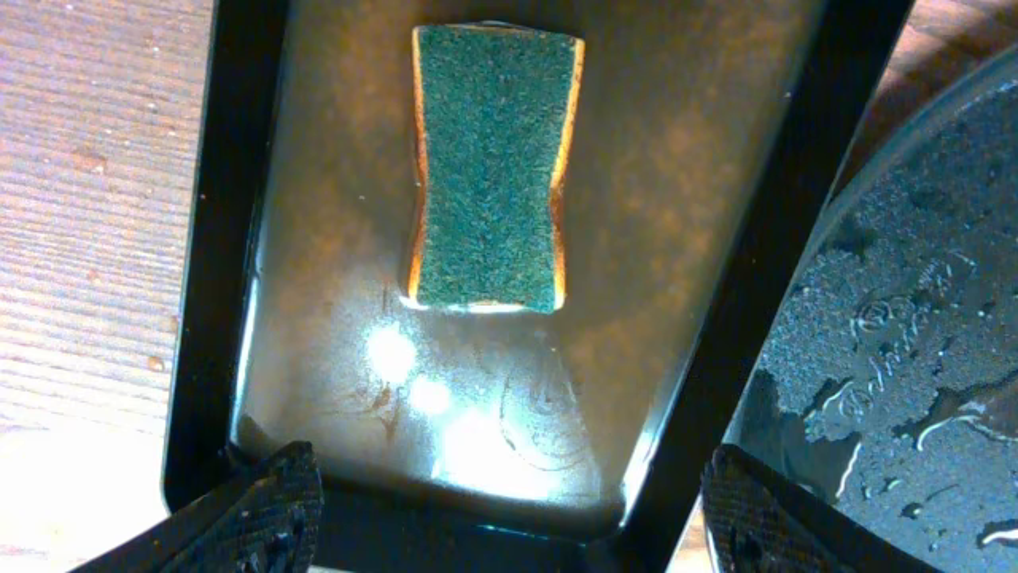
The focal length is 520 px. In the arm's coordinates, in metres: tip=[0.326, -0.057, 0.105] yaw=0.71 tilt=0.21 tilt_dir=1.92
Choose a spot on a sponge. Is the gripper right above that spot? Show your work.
Sponge: at (497, 72)
Spot straight below the gripper: (490, 301)
Gap right in the image ≈ 0.001 m
Gap up in the image ≈ 0.080 m
Image right, in the arm's axes = (cos(yaw), sin(yaw)) = (cos(0.71), sin(0.71)) = (0.758, 0.652)
Image up, in the arm's axes = (-sin(yaw), cos(yaw)) = (-0.652, 0.758)
Move = gap right × image right + gap up × image up = 0.001 × (0.758, 0.652) + 0.080 × (-0.652, 0.758) = (-0.051, 0.061) m
New position = tip + move = (0.326, -0.057) + (-0.051, 0.061) = (0.275, 0.004) m
Distance to move = √((-0.051)² + 0.061²) = 0.080 m
Lined up (within 0.02 m)? 0.080 ≥ 0.02, so no
